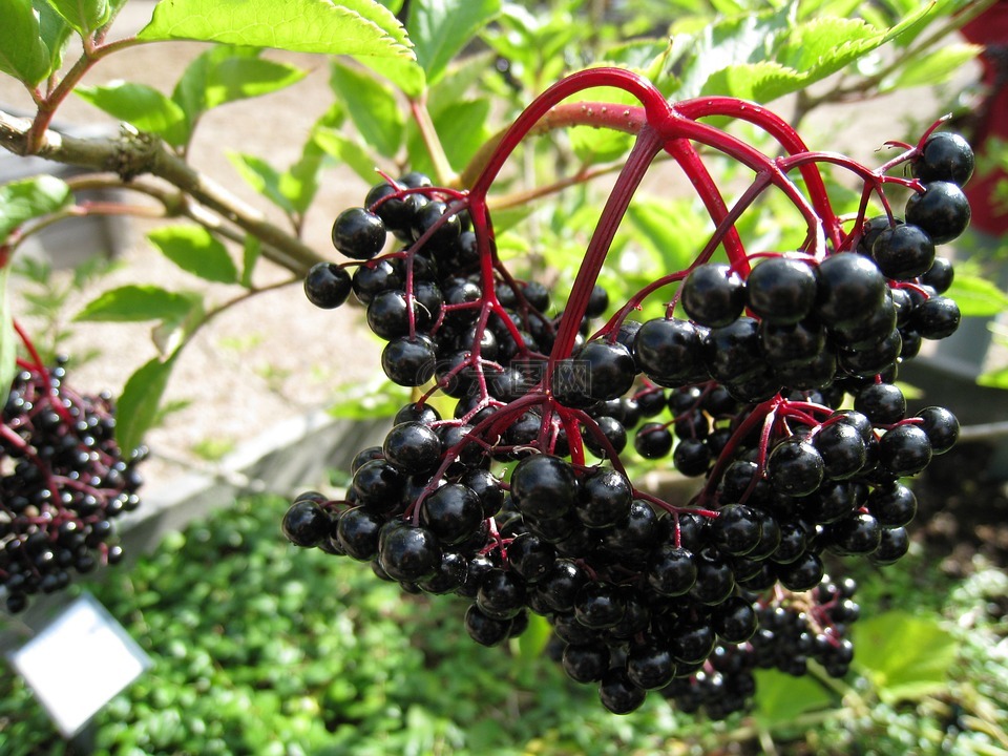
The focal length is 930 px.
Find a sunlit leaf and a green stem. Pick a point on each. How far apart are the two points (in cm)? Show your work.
Sunlit leaf: at (195, 252), depth ≈ 19.7 cm
Green stem: at (432, 142), depth ≈ 18.0 cm
Gap across the image ≈ 5.5 cm
Depth gap = 19.7 - 18.0 = 1.7 cm
Straight-line distance = √(gap across the image² + depth gap²) = √(5.5² + 1.7²) = 5.8 cm
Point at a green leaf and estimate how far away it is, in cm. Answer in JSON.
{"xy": [137, 305], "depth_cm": 18.9}
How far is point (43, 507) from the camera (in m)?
0.181
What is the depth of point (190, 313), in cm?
18.4
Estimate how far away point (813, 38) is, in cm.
14.2
